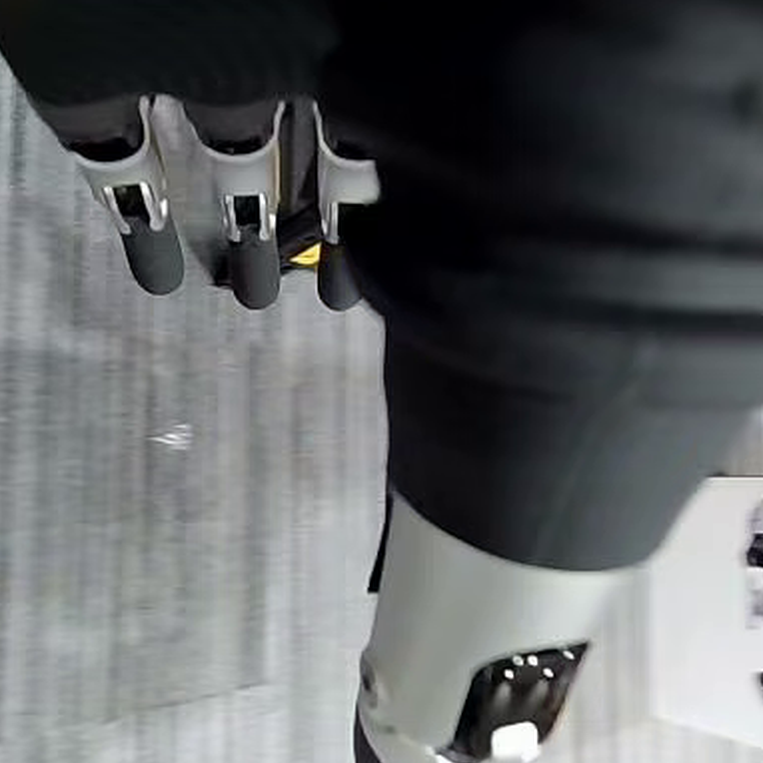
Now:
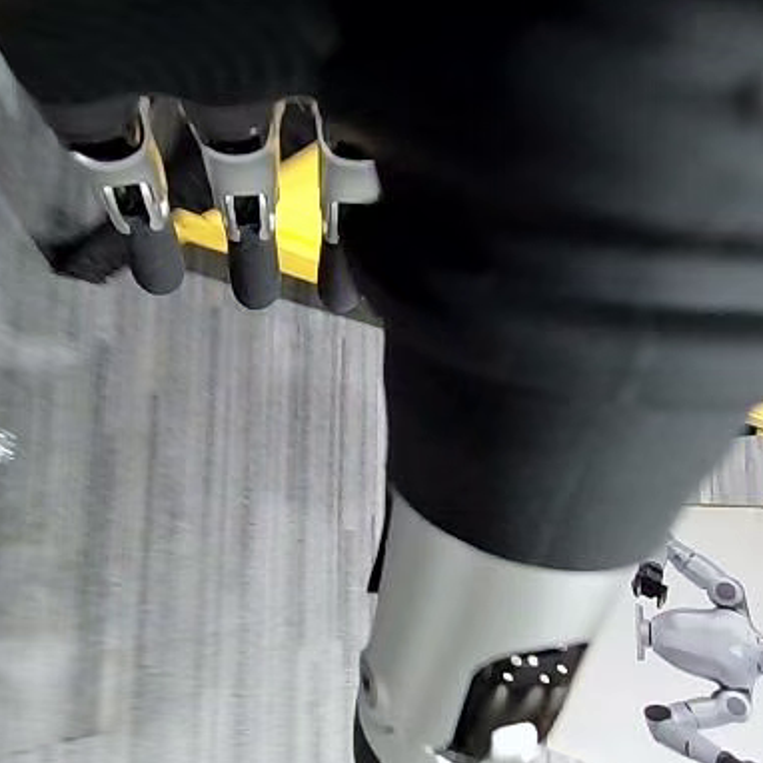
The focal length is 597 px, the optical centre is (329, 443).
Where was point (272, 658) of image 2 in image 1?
hidden
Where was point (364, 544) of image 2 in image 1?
hidden
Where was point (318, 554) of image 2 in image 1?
hidden
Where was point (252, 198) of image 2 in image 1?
on the gripper
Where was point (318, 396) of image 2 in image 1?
hidden
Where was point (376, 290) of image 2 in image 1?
on the gripper
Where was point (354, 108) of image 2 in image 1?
on the gripper
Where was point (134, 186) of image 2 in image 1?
on the gripper
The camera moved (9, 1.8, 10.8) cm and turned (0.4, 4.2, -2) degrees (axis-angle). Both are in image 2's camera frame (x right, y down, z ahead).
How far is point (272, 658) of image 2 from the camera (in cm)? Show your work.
In image 1: hidden, so can't triangulate
Depth ≈ 69.9 cm
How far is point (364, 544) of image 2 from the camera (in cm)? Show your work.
In image 1: hidden, so can't triangulate
Depth ≈ 81.7 cm
